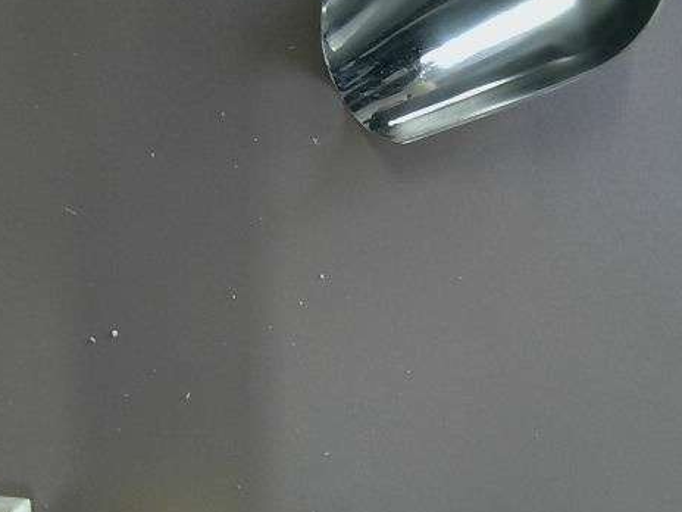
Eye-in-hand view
1. Is the point at column 313, row 397 nearer to the camera than the shiny metal scoop near column 497, row 13, or the other way round?
I'd say the shiny metal scoop near column 497, row 13.
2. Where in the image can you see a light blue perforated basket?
I'd need a view that shows the light blue perforated basket, and this one doesn't.
3. How far into the scene is the point at column 25, row 484, counting from the camera?
About 0.346 meters.
4. Estimate how far from the lens the point at column 631, row 422 is.
Maybe 0.324 meters.
